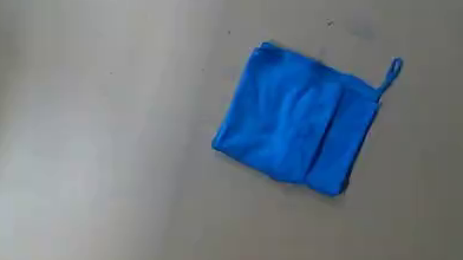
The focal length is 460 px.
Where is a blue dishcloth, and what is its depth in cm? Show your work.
Location: (300, 116)
Edges: (242, 76), (366, 131)
Size in the image = sqrt((366 - 242)^2 + (131 - 76)^2) = 136 px
True size: about 16.9 cm
Distance from the camera = focal length * true size / size in the image = 460 * 16.9 / 136 = 57.2 cm
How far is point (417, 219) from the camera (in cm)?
58.8
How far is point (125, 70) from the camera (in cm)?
57.0
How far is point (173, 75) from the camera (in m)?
0.569
